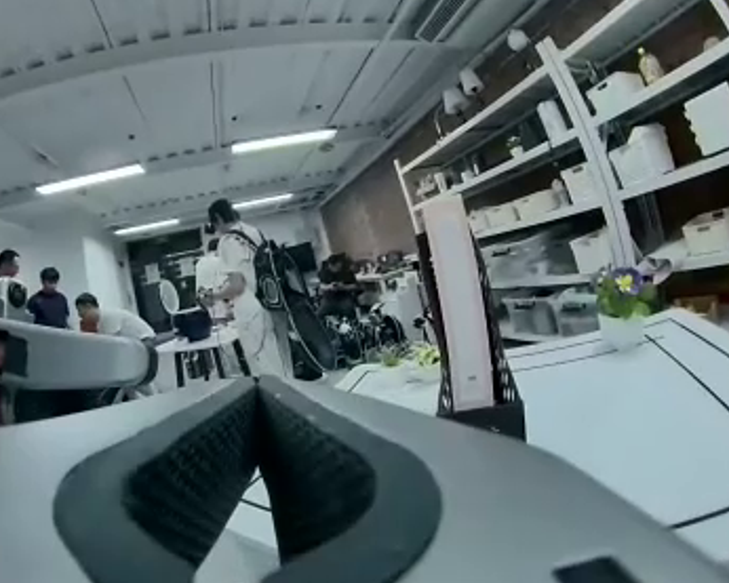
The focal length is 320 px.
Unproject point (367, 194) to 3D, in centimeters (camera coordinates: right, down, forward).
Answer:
(9.7, -157.5, 520.0)

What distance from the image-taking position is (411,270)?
420.0 cm

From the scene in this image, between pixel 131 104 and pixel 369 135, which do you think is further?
pixel 369 135

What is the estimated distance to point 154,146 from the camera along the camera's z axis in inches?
116.16

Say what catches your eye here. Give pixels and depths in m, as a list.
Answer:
- holder [487, 411]: 0.333 m

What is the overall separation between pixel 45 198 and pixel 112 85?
2728mm

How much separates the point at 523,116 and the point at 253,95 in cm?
262.4

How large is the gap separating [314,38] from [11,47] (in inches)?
90.94

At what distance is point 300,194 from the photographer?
5.130 meters

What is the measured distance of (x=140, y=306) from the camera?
475.9 centimetres

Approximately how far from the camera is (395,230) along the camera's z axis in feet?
16.266

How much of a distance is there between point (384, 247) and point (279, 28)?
12.235ft

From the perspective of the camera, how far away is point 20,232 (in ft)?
10.653

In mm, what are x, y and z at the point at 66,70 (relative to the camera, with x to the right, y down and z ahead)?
(-2008, -1518, 1214)

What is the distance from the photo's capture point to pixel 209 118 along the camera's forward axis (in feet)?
9.380

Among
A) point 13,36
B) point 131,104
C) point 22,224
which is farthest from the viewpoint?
point 22,224

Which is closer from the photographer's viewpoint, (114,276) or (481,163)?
(481,163)

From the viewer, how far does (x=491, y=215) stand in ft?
8.636
